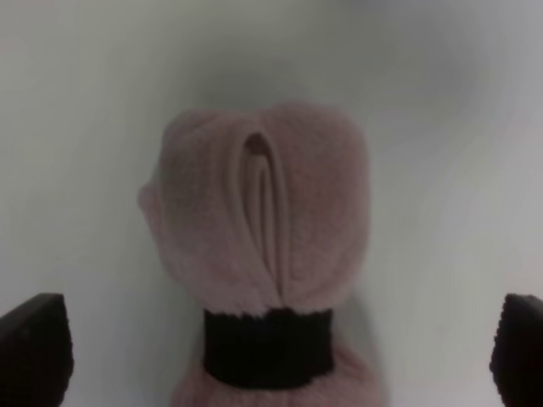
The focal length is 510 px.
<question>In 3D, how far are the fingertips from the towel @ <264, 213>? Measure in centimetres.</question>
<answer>That's about 7.7 cm.</answer>
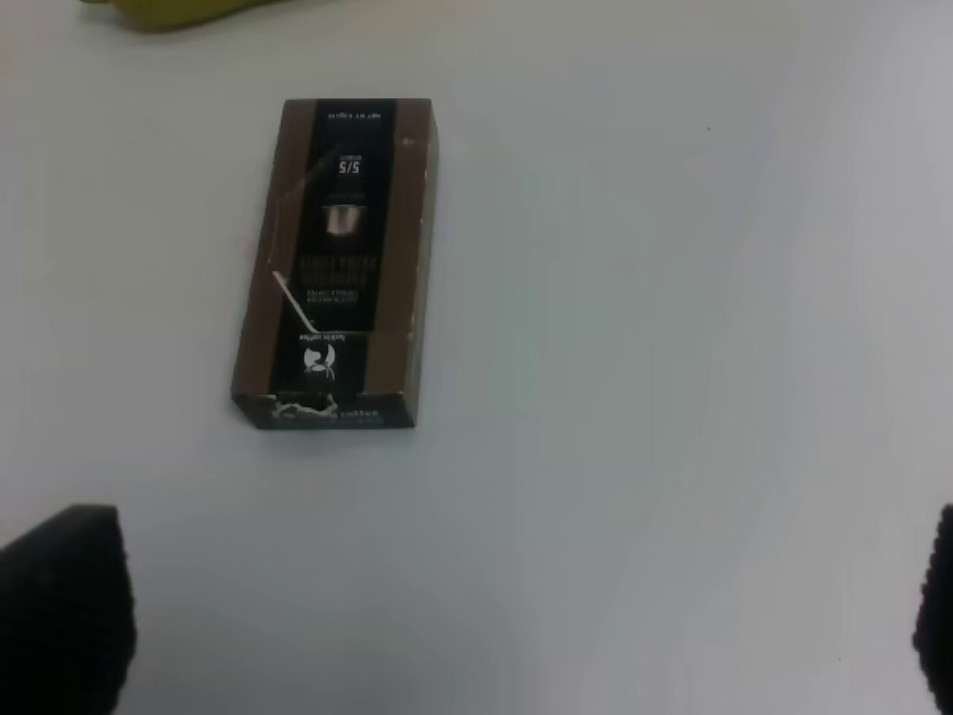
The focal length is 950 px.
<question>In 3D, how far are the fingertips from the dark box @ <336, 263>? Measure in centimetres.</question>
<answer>That's about 28.9 cm.</answer>
